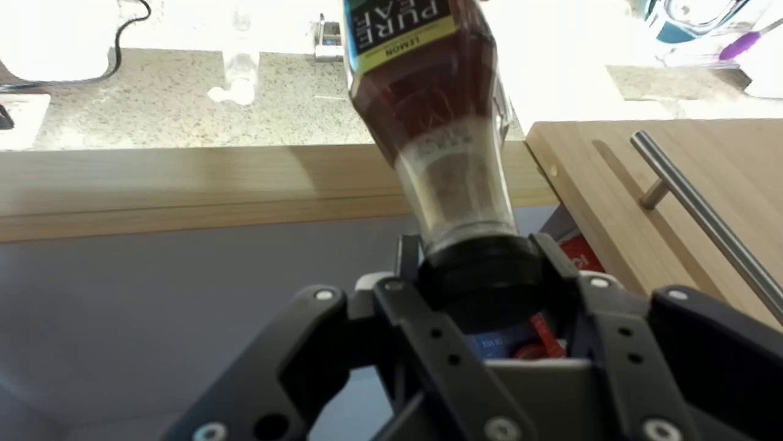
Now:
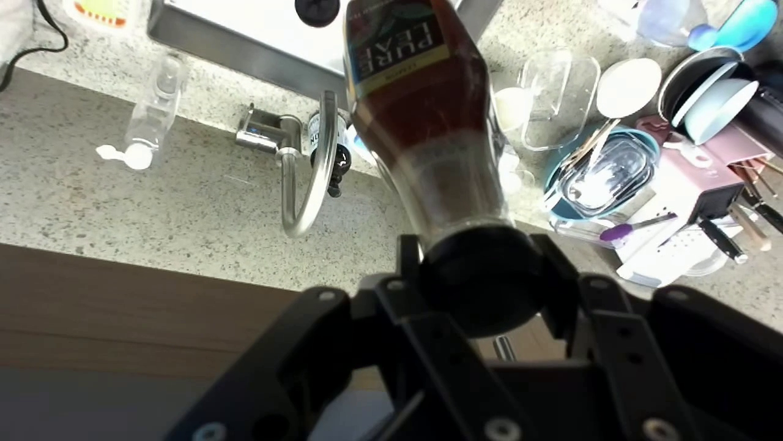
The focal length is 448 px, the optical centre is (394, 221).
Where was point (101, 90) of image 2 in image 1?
[189, 47]
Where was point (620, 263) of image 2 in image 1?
[748, 81]
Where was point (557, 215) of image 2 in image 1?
[664, 43]
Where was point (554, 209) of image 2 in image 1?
[659, 37]
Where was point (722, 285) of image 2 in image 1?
out of view
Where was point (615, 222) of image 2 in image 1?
[737, 35]
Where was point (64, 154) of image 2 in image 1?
[183, 110]
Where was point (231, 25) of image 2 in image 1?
out of view
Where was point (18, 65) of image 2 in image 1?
[121, 45]
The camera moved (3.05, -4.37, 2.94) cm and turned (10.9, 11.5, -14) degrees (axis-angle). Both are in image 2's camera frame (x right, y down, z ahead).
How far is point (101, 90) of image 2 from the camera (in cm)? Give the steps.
Same point in image 1: (189, 47)
Lens distortion: small
Corrected for the turn = (189, 47) rotated by (-10.9, -11.5, 14) degrees = (130, 69)
Disparity in x = 130 − 101 = 29 px
Pixels from centre = 130 − 394 = -264 px
Depth = (focal length × move right − pixels from centre × move ahead) / disparity = (448 × 3.05 − (-264) × 2.94) / 29 = (1366.4 − (-776.16)) / 29 = 2142.56 / 29 = 73.9 cm
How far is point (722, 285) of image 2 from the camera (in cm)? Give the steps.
Same point in image 1: out of view, so can't triangulate
Depth by eye ≈ 126.1 cm
